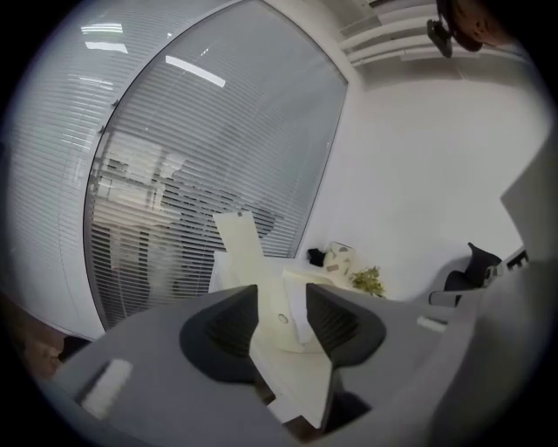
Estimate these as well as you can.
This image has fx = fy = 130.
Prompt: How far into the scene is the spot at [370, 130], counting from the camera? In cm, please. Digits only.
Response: 81.7

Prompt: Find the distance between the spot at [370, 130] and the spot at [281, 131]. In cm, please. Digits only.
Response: 82.0

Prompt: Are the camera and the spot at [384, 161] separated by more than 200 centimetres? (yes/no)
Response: No

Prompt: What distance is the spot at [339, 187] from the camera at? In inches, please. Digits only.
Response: 35.9

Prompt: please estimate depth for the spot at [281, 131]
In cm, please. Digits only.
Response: 59.9

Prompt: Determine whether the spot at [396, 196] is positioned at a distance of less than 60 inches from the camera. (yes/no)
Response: Yes

